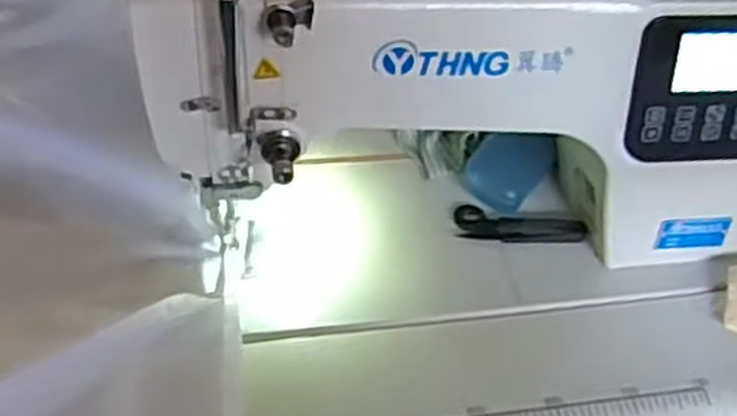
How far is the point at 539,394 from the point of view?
1.942 ft

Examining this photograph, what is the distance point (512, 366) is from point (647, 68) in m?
0.21

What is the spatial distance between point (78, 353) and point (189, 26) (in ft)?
0.61

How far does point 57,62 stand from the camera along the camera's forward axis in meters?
0.81

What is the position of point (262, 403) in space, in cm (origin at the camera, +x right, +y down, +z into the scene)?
(-6.2, 11.6, 56.2)

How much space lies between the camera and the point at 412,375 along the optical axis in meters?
0.58

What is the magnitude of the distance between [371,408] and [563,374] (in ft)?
0.43

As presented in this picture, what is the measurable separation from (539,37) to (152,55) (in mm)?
231

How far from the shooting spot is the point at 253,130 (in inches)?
21.80

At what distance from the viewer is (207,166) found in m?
0.59

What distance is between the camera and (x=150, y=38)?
517 mm

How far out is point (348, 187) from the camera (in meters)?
0.76

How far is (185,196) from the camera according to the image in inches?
27.68

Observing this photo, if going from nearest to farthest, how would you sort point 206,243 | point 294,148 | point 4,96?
1. point 294,148
2. point 206,243
3. point 4,96

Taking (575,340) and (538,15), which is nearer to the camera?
(538,15)

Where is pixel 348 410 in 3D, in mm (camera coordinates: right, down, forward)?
(-11, 124, 573)

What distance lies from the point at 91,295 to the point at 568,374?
1.039ft

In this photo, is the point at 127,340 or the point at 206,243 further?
the point at 206,243

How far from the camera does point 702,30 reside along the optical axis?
53.7 centimetres

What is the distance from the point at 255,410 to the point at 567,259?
264 millimetres

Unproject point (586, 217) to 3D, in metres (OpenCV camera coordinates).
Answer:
(0.170, 0.007, 0.689)

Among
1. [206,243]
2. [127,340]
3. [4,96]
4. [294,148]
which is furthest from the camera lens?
[4,96]

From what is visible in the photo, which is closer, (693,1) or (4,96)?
(693,1)
